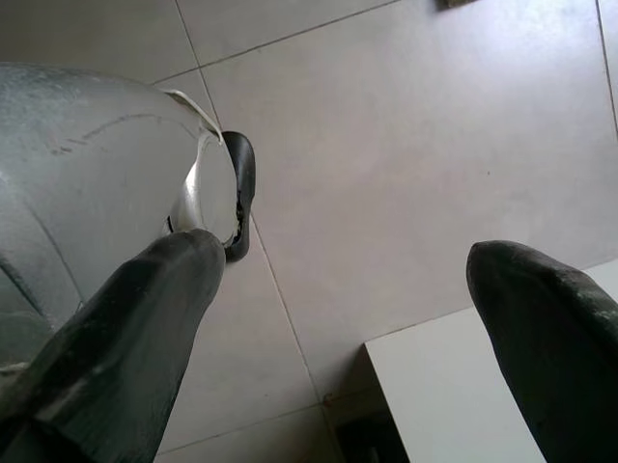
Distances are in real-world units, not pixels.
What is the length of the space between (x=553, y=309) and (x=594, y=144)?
69.3 centimetres

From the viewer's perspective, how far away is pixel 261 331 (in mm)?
653

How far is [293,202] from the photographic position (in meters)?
0.613

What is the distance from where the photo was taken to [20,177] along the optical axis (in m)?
0.092

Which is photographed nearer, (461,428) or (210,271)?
(210,271)

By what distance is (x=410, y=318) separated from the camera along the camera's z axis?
0.653 meters

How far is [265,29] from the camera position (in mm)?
565

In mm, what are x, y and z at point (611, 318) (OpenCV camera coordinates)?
(48, 14, 61)

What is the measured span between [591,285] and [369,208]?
0.552 m

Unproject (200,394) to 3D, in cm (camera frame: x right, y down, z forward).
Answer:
(-18.7, 28.8, 67.5)

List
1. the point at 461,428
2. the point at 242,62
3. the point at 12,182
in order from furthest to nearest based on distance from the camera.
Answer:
the point at 242,62, the point at 461,428, the point at 12,182

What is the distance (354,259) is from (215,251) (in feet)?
1.777

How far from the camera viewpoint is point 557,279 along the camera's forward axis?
0.231 feet

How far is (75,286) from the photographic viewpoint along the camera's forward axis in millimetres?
104

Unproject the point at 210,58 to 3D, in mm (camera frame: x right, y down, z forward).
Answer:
(-143, -250, 571)

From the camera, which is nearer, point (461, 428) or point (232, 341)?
point (461, 428)

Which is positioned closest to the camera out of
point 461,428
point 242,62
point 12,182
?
point 12,182

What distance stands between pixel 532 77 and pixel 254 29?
424mm

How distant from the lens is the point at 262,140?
23.38 inches

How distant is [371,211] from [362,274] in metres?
0.104

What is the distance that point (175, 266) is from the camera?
0.250 feet

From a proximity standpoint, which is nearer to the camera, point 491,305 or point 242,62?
point 491,305

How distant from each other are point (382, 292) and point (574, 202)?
0.341 metres
